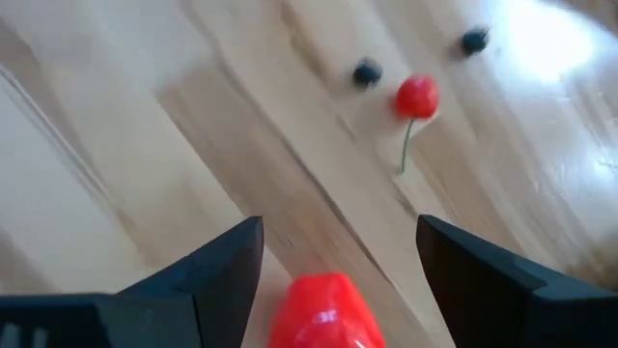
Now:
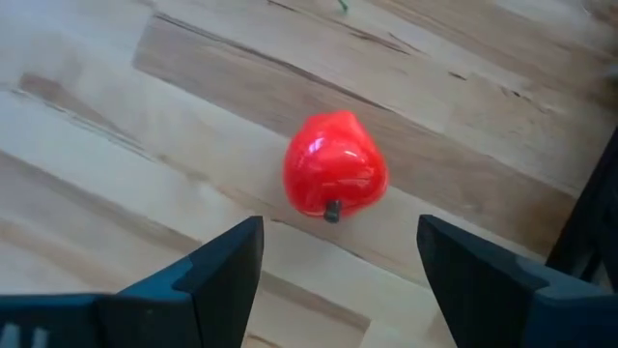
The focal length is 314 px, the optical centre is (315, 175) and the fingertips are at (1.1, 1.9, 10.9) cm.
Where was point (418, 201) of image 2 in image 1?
out of view
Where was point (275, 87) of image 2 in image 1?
[297, 205]
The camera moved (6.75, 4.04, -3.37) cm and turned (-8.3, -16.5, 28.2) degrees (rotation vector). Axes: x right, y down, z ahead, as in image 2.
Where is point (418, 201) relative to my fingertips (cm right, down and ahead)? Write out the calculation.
In image 1: out of view, so can't triangulate
Estimated depth: about 20.6 cm
Right of the camera = (x - centre x) * depth / focal length = (418 - 315) * 20.6 / 314 = 6.8 cm
Down from the camera = (y - centre y) * depth / focal length = (201 - 175) * 20.6 / 314 = 1.7 cm
Offset = (right, down, depth) - fingertips = (6.8, 1.7, 20.6) - (1.1, 1.9, 10.9) = (5.7, -0.2, 9.7) cm
Between the fingers? no
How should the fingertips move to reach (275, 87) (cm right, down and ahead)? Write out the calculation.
In image 1: (297, 205)
Lens distortion: small
Without the rotation = (297, 205) rotated by (8.3, 16.5, -28.2) degrees = (391, 144)
Disparity in x = 391 - 275 = 116 px
Pixels from centre = 391 - 315 = 76 px
Depth = (focal length * move right - pixels from centre * move ahead) / disparity = (314 * 6.75 - 76 * (-3.37)) / 116 = (2119.5 - (-256.12)) / 116 = 2375.62 / 116 = 20.5 cm
Right of the camera = (x - centre x) * depth / focal length = (275 - 315) * 20.5 / 314 = -2.6 cm
Down from the camera = (y - centre y) * depth / focal length = (87 - 175) * 20.5 / 314 = -5.7 cm
Offset = (right, down, depth) - fingertips = (-2.6, -5.7, 20.5) - (1.1, 1.9, 10.9) = (-3.7, -7.6, 9.6) cm
Between the fingers? no
